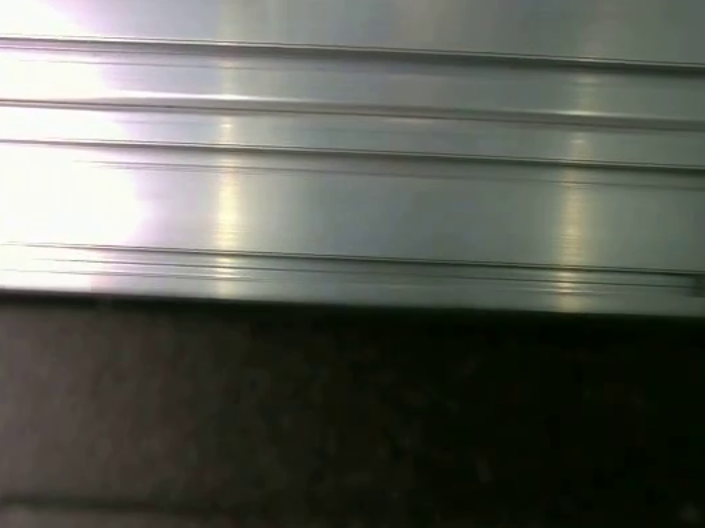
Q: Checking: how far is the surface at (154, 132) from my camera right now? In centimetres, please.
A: 19.9cm
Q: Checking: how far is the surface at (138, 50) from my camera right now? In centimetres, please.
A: 20.1cm
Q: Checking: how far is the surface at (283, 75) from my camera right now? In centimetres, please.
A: 19.9cm
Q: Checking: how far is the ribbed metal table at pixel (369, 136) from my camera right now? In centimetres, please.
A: 19.6cm
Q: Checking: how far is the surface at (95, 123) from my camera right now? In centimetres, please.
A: 20.1cm
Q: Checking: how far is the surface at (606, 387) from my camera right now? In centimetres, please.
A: 17.1cm
